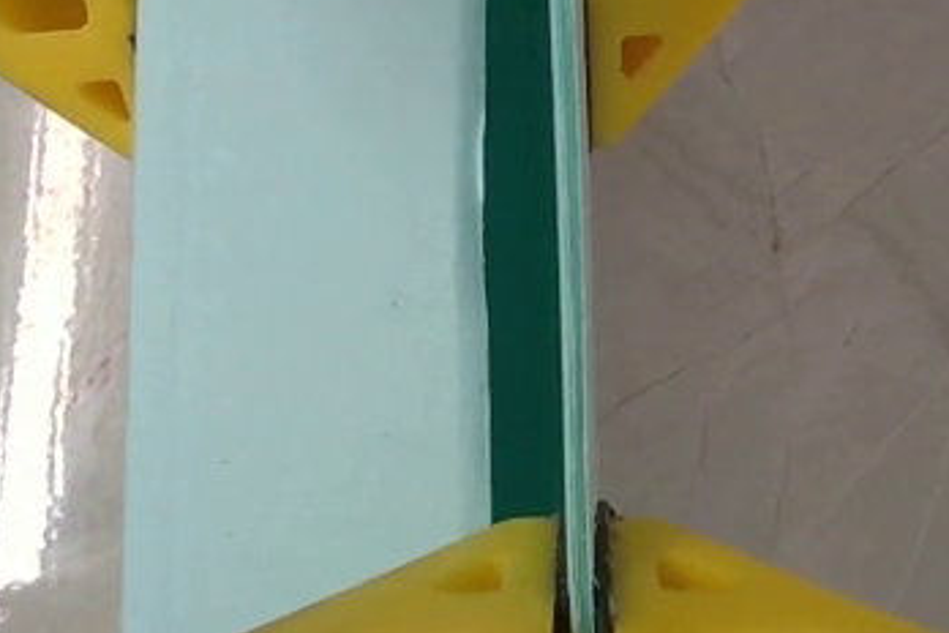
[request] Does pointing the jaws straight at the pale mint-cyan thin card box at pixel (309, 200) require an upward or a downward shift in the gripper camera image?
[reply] Nudge it up.
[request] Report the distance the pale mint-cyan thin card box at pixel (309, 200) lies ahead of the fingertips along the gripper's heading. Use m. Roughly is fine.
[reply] Still 0.03 m.
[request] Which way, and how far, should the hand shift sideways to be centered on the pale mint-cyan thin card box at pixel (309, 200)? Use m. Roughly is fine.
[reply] 0.03 m to the left, roughly.
